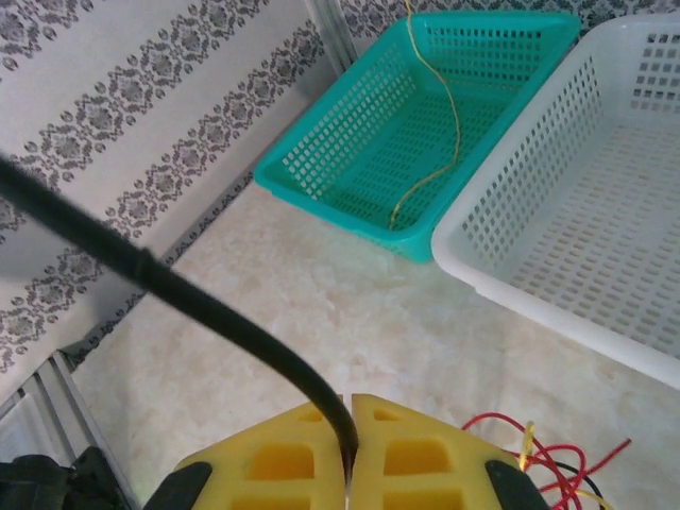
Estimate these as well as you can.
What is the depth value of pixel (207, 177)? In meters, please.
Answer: Maybe 0.730 m.
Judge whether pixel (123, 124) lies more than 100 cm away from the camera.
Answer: Nope
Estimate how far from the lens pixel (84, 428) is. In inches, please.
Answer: Depth: 21.2 in.
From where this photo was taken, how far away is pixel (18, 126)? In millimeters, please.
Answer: Pixel (18, 126) sits about 521 mm away.
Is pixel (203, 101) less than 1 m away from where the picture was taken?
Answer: Yep
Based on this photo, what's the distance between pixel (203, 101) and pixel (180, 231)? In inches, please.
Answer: They're about 8.7 in apart.
